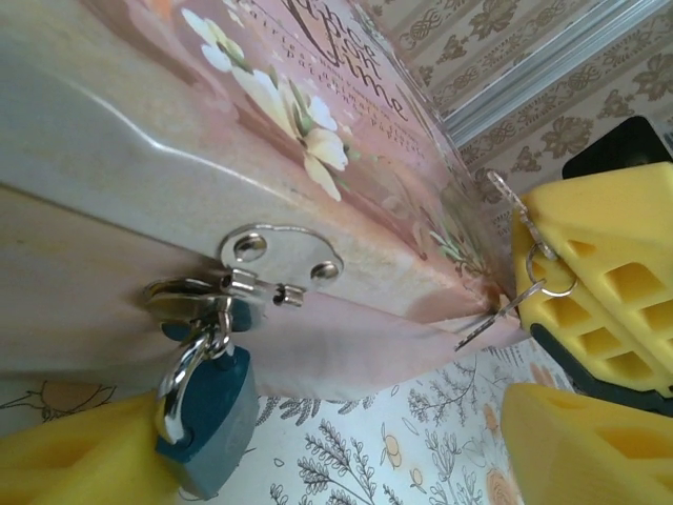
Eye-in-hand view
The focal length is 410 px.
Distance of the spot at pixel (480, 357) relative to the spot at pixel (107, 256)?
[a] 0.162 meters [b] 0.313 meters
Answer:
b
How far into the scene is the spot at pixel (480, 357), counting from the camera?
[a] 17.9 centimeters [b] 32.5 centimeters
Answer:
b
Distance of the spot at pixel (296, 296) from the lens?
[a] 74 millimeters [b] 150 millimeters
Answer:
a
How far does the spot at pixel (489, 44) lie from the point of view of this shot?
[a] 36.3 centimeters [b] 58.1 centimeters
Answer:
b
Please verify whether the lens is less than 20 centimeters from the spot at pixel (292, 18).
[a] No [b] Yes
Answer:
b
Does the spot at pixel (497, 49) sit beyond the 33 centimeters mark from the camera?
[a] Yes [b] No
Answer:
a
